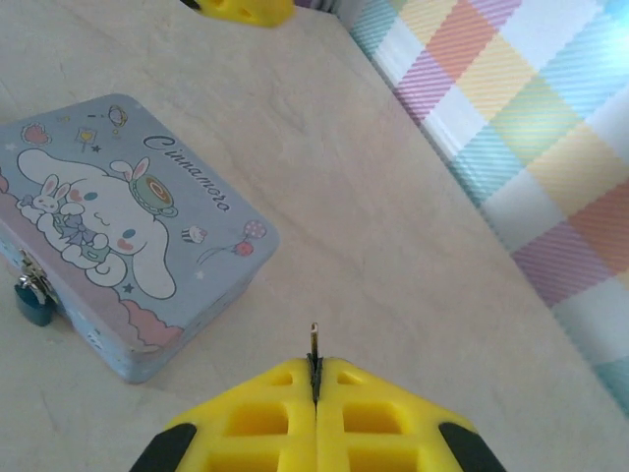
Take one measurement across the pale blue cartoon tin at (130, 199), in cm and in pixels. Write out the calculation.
True size ≈ 13.2 cm
Edge pixels: (49, 281), (185, 146)
Apparent size = √((185 - 49)² + (281 - 146)²) = 192 px
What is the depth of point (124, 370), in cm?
23.8
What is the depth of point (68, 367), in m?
0.248
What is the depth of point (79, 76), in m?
0.388
